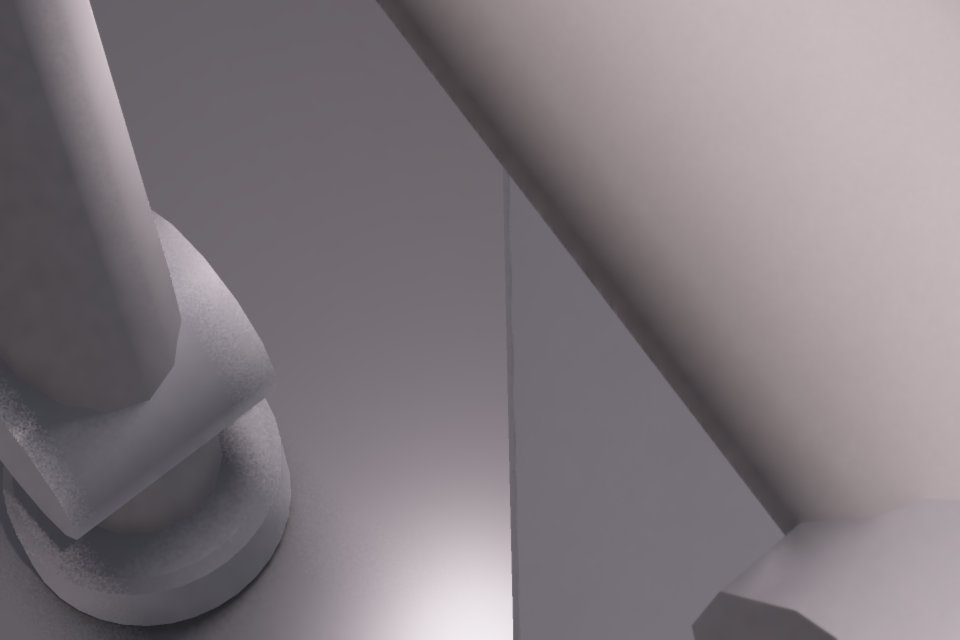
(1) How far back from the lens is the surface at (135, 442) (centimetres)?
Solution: 71.0 centimeters.
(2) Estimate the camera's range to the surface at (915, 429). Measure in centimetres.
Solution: 23.4 centimeters.
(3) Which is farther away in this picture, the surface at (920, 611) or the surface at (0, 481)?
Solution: The surface at (0, 481).
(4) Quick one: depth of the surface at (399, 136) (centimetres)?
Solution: 89.7 centimeters.
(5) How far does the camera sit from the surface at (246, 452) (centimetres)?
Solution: 79.3 centimeters.
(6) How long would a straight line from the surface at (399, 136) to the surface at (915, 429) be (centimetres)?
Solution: 67.2 centimeters.
